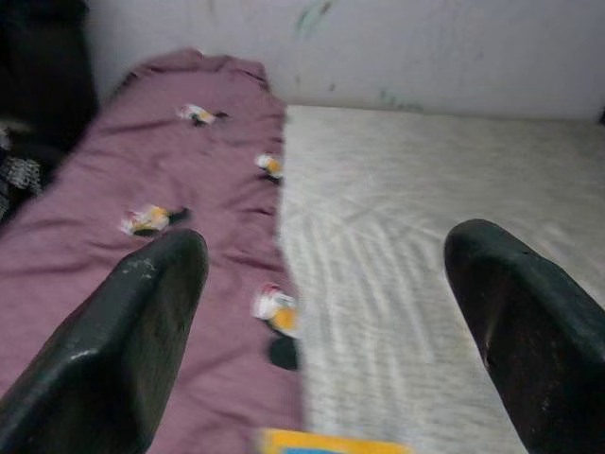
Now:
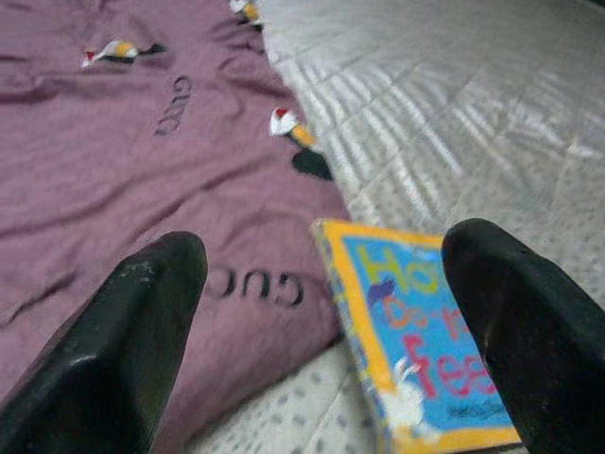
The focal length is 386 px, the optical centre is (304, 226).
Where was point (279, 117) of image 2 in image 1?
[266, 296]
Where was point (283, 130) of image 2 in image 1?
[266, 312]
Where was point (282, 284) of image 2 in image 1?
out of view
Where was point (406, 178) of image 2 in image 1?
[376, 363]
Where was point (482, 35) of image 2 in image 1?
[495, 180]
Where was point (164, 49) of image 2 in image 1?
[189, 214]
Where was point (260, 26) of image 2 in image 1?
[279, 180]
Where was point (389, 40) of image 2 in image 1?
[400, 189]
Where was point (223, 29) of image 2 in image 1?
[245, 187]
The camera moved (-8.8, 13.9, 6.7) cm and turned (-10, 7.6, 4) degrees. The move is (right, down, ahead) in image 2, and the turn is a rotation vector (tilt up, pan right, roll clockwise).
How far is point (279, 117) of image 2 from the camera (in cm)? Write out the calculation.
In image 1: (266, 296)
Lens distortion: small
Without the rotation = (266, 296) rotated by (10, -7.6, -4) degrees = (217, 233)
Shift in y = 233 - 117 = 116 px
Pixels from centre = 233 - 226 = 7 px
Depth = (focal length × move down - pixels from centre × move ahead) / shift = (386 × 13.9 - 7 × 6.7) / 116 = (5365.4 - 46.9) / 116 = 5318.5 / 116 = 45.8 cm
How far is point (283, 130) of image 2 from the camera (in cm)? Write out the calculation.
In image 1: (266, 312)
Lens distortion: small
Without the rotation = (266, 312) rotated by (10, -7.6, -4) degrees = (219, 248)
Shift in y = 248 - 130 = 118 px
Pixels from centre = 248 - 226 = 22 px
Depth = (focal length × move down - pixels from centre × move ahead) / shift = (386 × 13.9 - 22 × 6.7) / 118 = (5365.4 - 147.4) / 118 = 5218 / 118 = 44.2 cm
